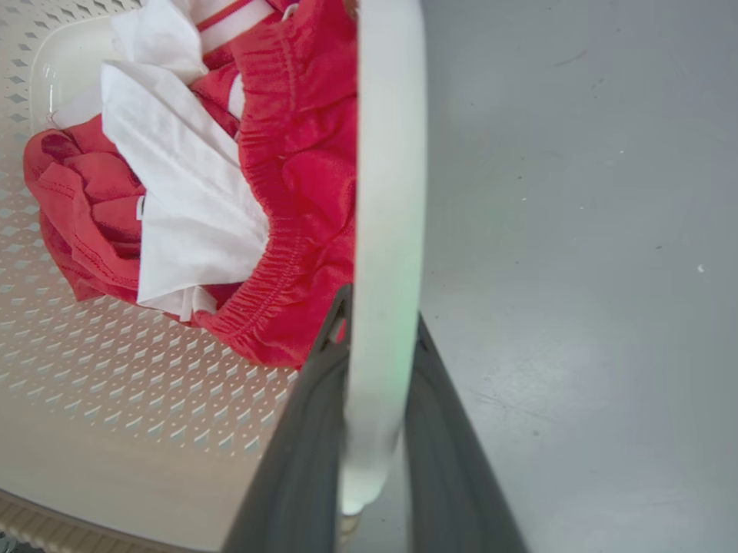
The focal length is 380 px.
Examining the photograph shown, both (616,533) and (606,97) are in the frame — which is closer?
(606,97)

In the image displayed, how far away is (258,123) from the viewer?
0.473 ft

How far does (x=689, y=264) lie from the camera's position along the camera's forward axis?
211 mm

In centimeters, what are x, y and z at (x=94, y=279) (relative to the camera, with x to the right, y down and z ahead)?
(-15.6, 0.2, 20.9)

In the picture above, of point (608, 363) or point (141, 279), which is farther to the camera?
point (608, 363)

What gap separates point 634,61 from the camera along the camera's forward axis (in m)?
0.187

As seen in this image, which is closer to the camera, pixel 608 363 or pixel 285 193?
pixel 285 193

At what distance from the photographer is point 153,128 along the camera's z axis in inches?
6.48

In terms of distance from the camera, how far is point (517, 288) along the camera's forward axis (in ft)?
0.778

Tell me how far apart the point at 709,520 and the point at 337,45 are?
0.393 meters

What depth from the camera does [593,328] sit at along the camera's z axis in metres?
0.236

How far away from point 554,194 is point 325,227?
137 millimetres

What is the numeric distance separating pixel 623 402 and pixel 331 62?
0.268 metres

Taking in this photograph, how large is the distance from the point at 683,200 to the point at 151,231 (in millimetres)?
274

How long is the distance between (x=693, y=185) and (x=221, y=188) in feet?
0.789

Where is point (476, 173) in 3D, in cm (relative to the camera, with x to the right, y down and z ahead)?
(6.2, -6.0, 22.0)

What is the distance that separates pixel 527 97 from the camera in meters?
0.202

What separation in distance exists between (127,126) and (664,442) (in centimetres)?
36.8

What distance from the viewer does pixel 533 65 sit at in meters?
0.197

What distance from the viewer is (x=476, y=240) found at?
0.763ft

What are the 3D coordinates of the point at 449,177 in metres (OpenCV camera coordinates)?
(0.047, -0.059, 0.224)
